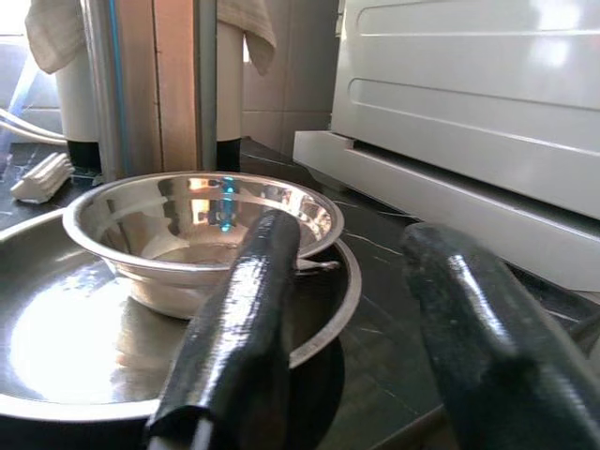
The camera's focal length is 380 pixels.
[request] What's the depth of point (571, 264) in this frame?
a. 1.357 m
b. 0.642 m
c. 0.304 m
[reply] c. 0.304 m
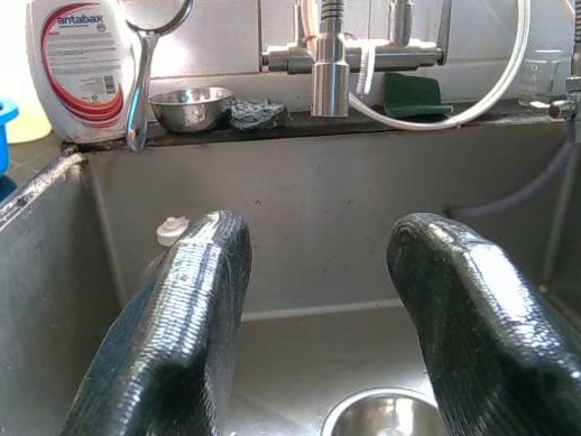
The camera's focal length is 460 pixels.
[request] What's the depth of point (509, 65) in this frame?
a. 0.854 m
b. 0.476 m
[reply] b. 0.476 m
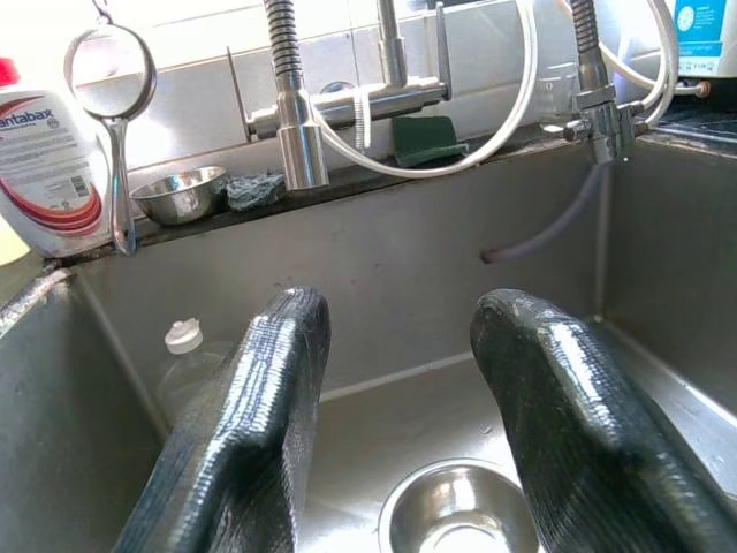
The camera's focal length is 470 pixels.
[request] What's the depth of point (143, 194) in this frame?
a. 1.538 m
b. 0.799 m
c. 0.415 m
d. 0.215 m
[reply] c. 0.415 m
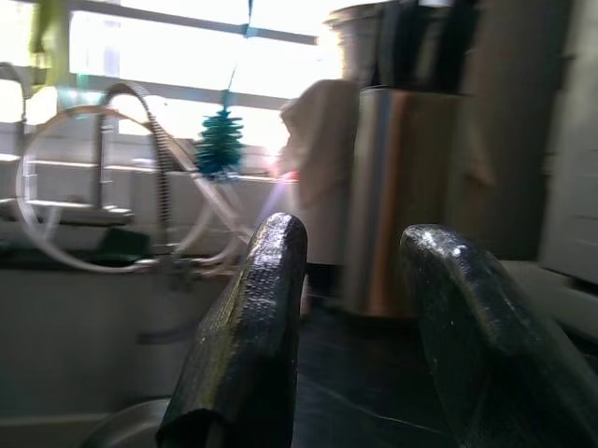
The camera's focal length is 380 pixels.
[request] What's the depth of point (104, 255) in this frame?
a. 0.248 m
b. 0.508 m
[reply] b. 0.508 m
